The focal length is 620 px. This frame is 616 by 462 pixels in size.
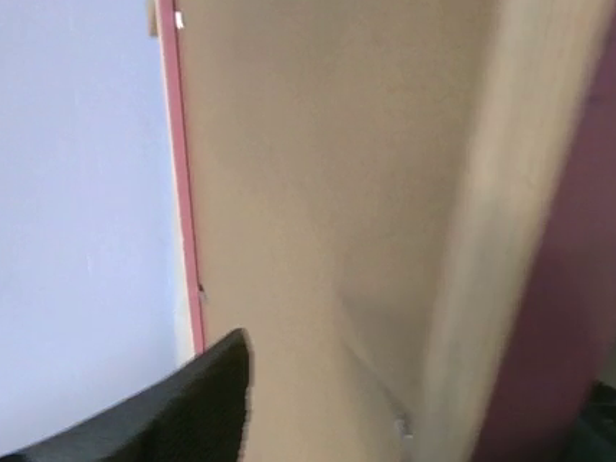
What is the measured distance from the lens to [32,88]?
65.1 cm

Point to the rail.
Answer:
[566,209]

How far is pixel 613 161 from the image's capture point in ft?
0.24

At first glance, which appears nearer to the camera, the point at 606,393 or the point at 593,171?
the point at 593,171

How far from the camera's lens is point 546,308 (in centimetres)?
8.2

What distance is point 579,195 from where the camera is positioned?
0.07 meters

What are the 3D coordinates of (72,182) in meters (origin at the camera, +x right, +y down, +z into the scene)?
(-0.244, -0.050, 0.687)

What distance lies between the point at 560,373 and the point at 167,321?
71.1 cm

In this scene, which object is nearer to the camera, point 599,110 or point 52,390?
point 599,110

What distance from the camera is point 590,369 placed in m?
0.09

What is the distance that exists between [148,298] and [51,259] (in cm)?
11.2

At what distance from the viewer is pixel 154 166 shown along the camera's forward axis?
0.71 meters

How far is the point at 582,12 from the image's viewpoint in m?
0.07

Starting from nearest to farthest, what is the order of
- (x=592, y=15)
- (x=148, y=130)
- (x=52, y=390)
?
(x=592, y=15), (x=148, y=130), (x=52, y=390)

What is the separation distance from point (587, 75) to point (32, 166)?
680 millimetres

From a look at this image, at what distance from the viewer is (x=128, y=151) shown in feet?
2.29

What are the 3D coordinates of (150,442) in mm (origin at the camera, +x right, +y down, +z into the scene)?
(-21, 29, 85)

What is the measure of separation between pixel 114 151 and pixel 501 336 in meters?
0.66
